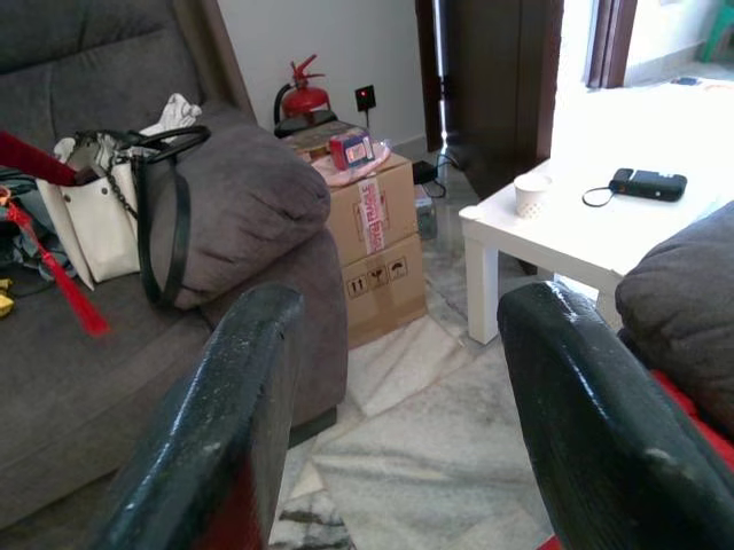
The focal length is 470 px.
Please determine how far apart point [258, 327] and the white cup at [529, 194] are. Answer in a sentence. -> The distance of point [258, 327] from the white cup at [529, 194] is about 83.5 centimetres.
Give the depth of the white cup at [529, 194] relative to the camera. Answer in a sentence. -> From the lens, the white cup at [529, 194] is about 83.9 centimetres away.
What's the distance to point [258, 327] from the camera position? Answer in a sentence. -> From the viewpoint of this photo, point [258, 327] is 7.6 centimetres away.
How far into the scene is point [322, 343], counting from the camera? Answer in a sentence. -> The distance from the camera to point [322, 343] comes out to 81.3 centimetres.
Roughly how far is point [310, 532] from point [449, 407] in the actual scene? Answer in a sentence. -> The vector from point [310, 532] to point [449, 407] has a length of 35.6 centimetres.
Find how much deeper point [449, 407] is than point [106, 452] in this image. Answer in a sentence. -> How much farther point [449, 407] is than point [106, 452] from the camera: 28.8 centimetres.
